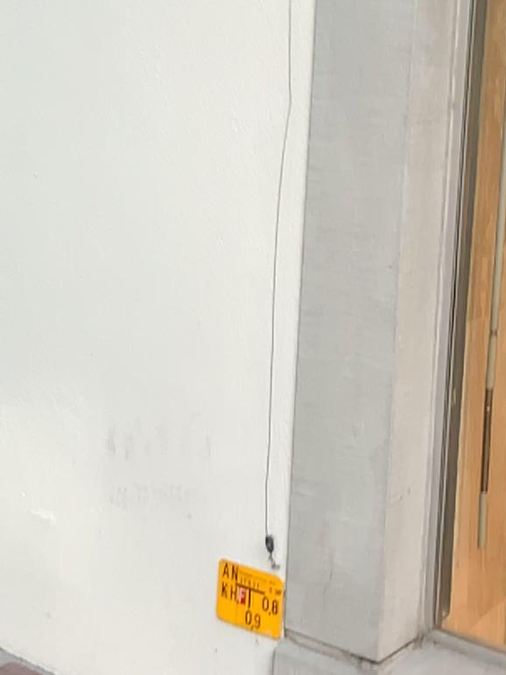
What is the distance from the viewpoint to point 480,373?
2574mm

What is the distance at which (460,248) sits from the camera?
2.42 metres

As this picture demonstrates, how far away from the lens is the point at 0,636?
9.49 ft

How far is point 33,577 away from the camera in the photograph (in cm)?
283

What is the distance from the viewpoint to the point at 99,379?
105 inches

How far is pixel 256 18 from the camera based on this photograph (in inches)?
91.1

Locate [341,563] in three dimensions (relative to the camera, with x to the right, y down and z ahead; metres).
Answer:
(0.15, 0.37, 2.37)

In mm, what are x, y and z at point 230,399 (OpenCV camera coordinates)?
(-38, 107, 2484)

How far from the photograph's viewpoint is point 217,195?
2.43 m

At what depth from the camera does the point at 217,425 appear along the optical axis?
8.25 ft

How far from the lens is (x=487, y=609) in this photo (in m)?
2.62
